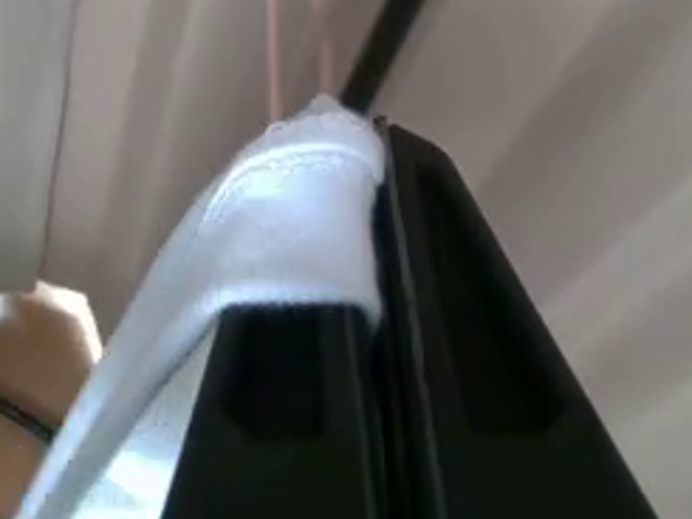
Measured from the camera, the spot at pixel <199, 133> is 0.95 m away.
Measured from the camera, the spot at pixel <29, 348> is 1.35 m away.
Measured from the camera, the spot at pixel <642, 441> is 1.01 m away.
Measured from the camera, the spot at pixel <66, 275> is 1.34 m away.
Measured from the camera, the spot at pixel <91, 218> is 1.23 m away.
